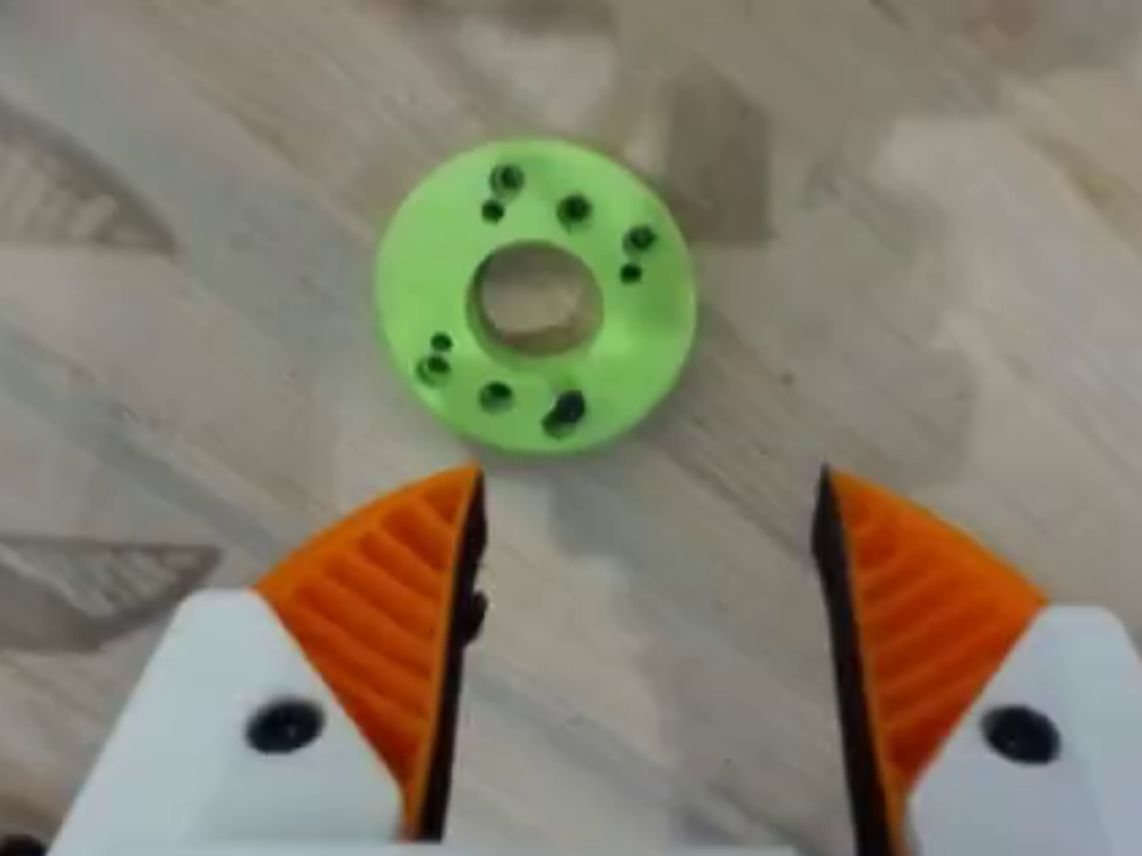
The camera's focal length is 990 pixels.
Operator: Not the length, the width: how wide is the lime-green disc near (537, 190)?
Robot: Roughly 8.8 centimeters.
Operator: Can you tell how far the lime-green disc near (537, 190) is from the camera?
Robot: Roughly 26.2 centimeters.
